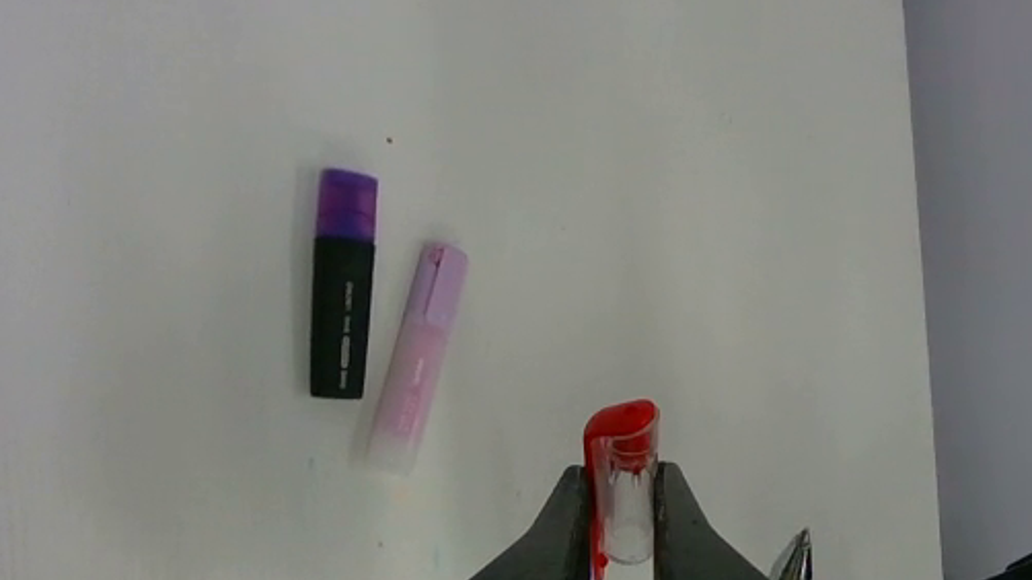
**Question:** Give your best guess for how wide the dark purple cap is.
a. 1.6 inches b. 1.0 inches
**Answer:** b. 1.0 inches

